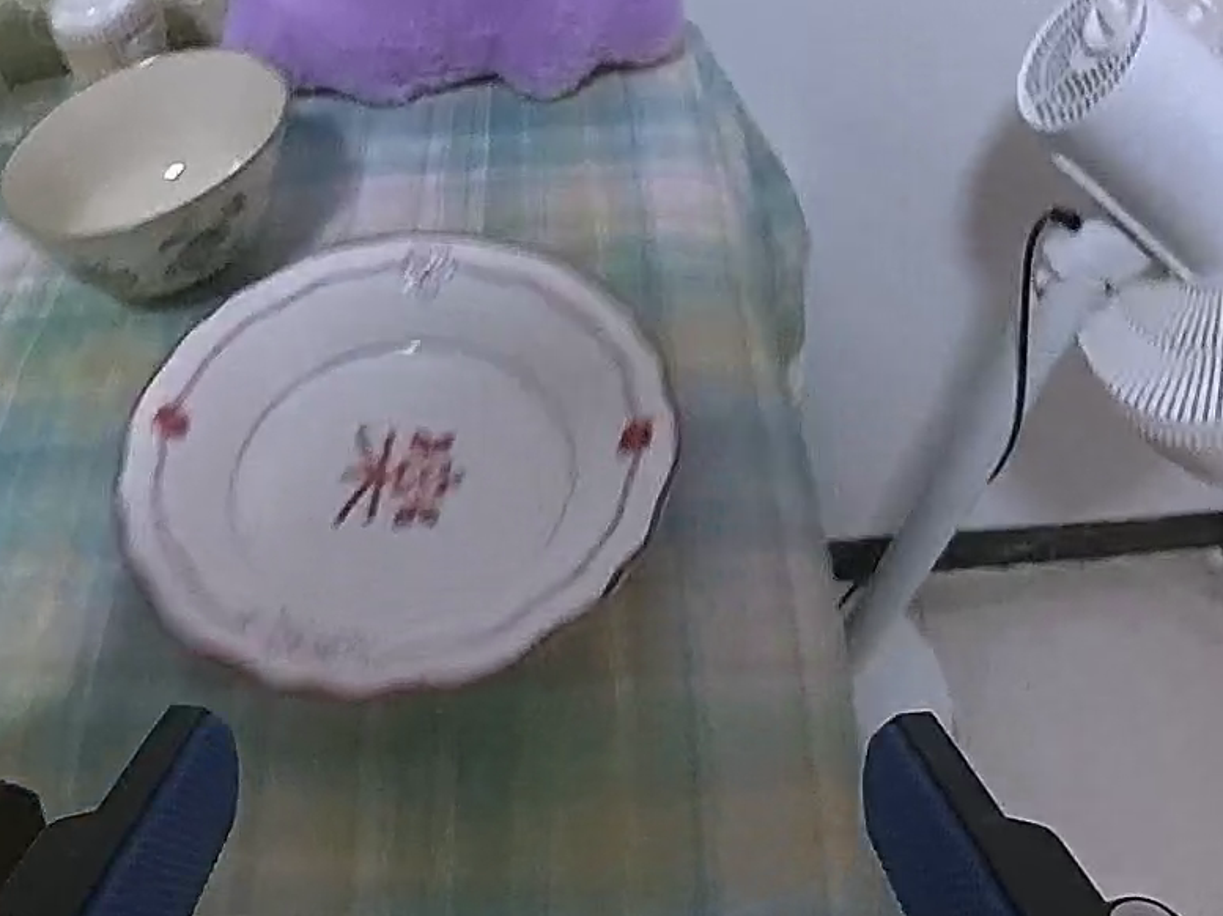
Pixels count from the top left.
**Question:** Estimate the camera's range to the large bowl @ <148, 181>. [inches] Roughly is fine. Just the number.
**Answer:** 15

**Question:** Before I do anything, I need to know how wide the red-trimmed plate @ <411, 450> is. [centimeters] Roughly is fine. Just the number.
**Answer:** 17

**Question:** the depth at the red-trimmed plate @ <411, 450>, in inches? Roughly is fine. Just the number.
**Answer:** 13

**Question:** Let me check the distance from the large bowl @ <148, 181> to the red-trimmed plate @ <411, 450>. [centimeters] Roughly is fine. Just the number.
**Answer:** 18

